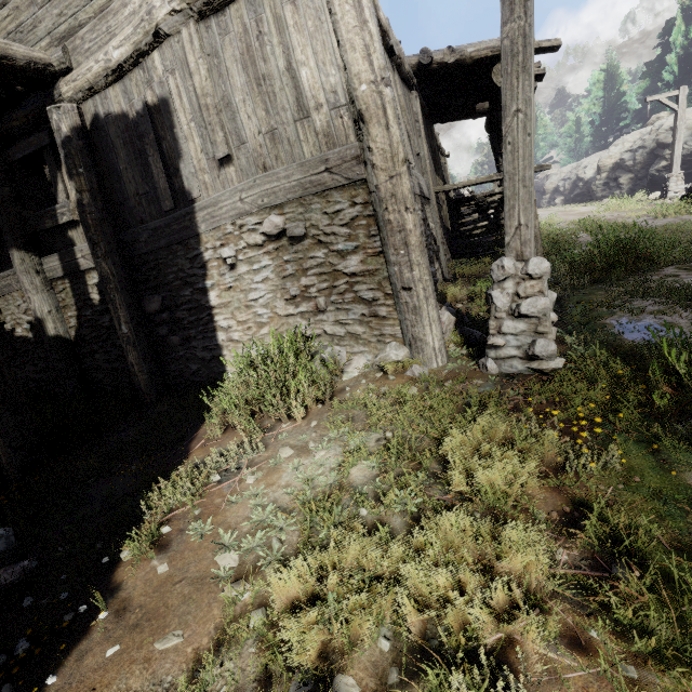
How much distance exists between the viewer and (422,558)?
190 centimetres

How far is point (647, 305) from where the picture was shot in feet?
15.7

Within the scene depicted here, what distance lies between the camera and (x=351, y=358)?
15.9 feet

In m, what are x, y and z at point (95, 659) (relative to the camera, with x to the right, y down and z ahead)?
(-1.40, 1.76, 1.94)

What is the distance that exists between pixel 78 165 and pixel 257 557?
6421mm

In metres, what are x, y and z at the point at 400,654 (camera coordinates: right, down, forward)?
(0.26, 1.50, 1.68)

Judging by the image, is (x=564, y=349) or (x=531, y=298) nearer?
(x=531, y=298)

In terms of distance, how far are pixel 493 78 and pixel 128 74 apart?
732cm

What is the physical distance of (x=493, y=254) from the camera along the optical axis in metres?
10.3

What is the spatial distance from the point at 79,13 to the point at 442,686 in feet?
28.2

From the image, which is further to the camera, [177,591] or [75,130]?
[75,130]

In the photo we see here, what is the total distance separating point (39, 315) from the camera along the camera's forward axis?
6562 millimetres

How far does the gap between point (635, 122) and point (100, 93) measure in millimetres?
59725

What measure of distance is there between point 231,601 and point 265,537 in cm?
42

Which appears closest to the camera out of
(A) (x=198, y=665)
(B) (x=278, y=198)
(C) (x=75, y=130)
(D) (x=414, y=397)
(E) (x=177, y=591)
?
(A) (x=198, y=665)

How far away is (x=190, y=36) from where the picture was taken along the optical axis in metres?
4.48

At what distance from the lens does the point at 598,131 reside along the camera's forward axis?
40344 mm

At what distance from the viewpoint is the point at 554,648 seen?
5.21ft

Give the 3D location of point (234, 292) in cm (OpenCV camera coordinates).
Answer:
(-174, -83, 538)

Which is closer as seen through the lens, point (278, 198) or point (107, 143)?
point (278, 198)

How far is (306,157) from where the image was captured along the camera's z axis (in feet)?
14.6

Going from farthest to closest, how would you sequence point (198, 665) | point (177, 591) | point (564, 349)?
point (564, 349)
point (177, 591)
point (198, 665)

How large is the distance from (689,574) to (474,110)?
13306mm
